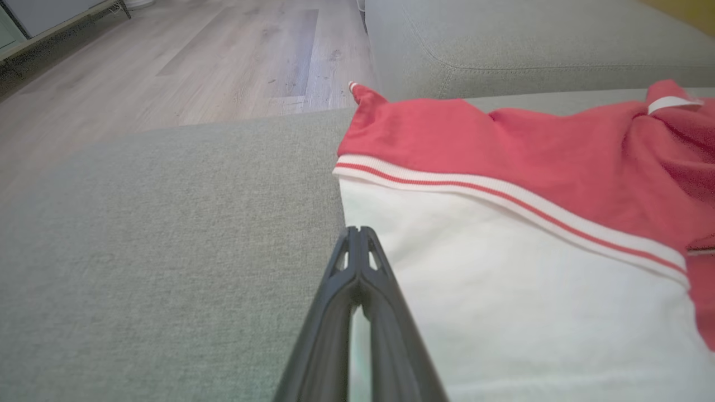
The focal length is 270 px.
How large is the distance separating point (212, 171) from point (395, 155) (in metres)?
0.131

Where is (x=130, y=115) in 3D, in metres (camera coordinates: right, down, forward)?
(-0.846, -0.366, 0.984)

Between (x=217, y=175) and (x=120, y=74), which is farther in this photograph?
(x=120, y=74)

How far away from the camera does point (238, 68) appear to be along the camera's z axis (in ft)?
3.920

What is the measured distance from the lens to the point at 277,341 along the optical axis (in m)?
0.114

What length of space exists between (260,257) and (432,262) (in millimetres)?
86

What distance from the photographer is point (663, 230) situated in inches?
4.44

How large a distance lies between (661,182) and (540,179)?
0.058m

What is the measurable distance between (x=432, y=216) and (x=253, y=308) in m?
0.092

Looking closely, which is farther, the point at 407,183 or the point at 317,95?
the point at 317,95

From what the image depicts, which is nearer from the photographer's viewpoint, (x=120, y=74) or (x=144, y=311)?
(x=144, y=311)

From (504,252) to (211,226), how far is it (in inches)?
6.03

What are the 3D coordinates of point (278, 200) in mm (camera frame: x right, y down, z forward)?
(-49, -8, 168)

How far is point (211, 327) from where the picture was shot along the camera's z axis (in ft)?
0.395

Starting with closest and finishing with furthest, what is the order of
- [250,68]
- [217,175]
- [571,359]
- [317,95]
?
[571,359] → [217,175] → [317,95] → [250,68]

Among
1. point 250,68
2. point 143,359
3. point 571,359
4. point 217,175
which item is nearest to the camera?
point 571,359

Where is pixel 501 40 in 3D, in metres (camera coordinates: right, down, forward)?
(0.213, -0.257, 0.396)

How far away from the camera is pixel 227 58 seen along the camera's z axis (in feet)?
4.180

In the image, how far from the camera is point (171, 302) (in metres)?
0.130

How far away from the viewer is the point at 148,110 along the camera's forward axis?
100.0 centimetres

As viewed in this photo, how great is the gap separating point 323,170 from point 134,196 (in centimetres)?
12.9

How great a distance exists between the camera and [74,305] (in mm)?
132

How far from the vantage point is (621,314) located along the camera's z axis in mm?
99
